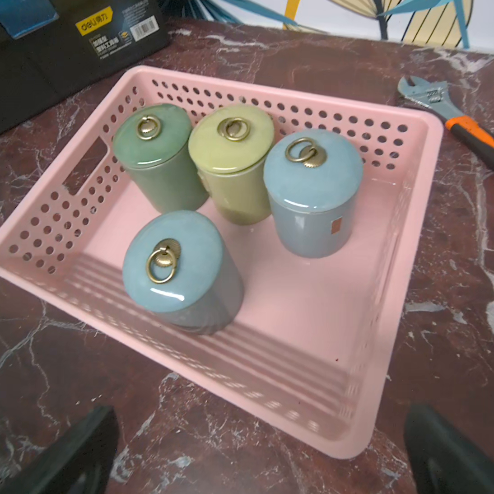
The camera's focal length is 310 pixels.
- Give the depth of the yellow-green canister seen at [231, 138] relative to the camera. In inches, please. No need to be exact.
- Approximately 10in.
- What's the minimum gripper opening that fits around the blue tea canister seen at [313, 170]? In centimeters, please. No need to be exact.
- About 7cm across.
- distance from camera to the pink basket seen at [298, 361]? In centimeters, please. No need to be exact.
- Approximately 27cm.
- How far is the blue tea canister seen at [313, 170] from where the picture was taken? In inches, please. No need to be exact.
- Somewhere near 9in.
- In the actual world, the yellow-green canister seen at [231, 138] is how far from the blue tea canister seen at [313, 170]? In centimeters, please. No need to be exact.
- Looks like 8cm.
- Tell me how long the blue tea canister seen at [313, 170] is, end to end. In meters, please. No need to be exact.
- Around 0.11m, longest side.
